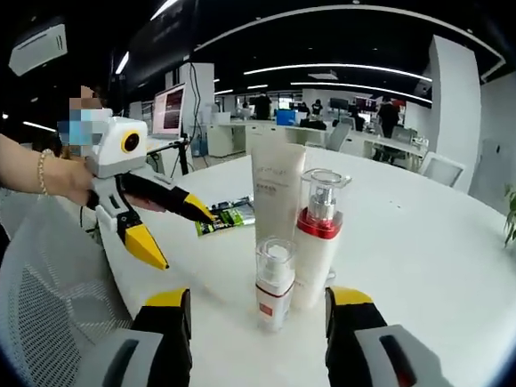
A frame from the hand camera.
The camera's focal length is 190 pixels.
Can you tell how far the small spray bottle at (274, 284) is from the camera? Around 142 millimetres.
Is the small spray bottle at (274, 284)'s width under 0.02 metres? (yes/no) no
